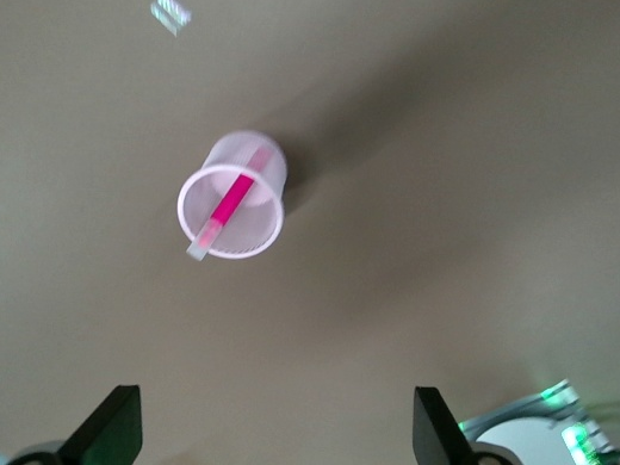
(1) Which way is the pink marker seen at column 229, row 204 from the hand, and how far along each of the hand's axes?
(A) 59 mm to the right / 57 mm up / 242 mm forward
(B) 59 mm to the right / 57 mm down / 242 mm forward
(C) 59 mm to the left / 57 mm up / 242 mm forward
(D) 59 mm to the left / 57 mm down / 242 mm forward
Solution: C
